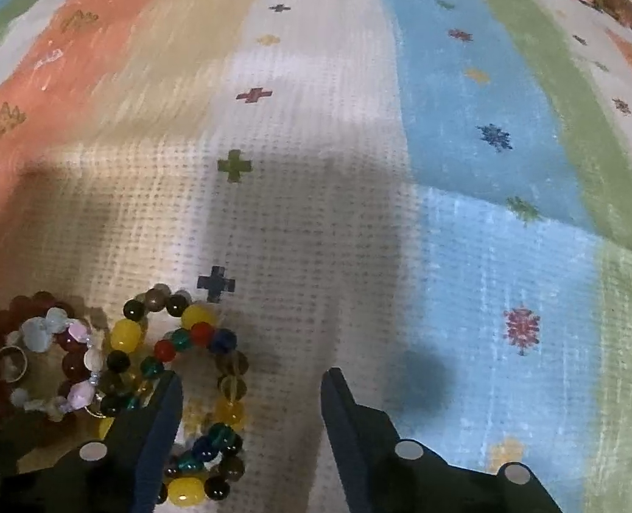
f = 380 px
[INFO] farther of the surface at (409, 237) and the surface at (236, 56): the surface at (236, 56)
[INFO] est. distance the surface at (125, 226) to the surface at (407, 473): 15.7 cm
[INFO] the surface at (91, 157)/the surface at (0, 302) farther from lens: the surface at (91, 157)
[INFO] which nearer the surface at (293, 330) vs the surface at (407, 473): the surface at (407, 473)
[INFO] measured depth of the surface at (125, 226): 16.2 cm
